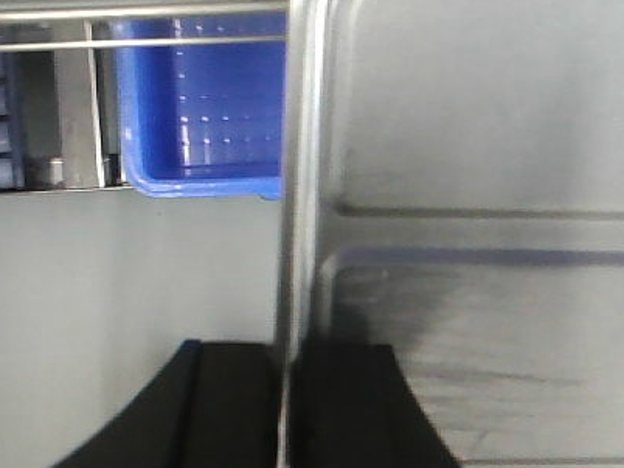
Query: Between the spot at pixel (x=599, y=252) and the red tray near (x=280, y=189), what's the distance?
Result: red tray not found
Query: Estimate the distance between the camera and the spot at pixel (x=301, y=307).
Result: 0.122 metres
